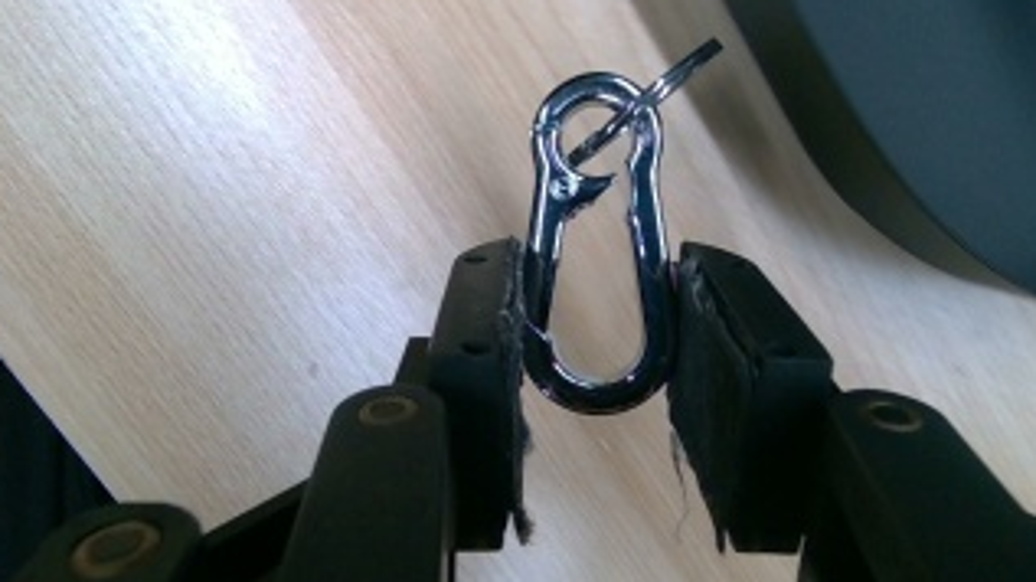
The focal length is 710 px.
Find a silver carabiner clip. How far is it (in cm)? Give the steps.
Pixel: (570, 188)
Endpoints: (578, 409), (628, 79)
Span in the image = √((628 − 578)² + (409 − 79)²) = 334 px
Actual span ≈ 4.3 cm
Depth = focal length × actual span ÷ span in the image = 710 × 4.3 ÷ 334 = 9.1 cm
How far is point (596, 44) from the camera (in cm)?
14.0
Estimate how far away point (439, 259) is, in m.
0.146
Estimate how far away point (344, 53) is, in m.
0.139
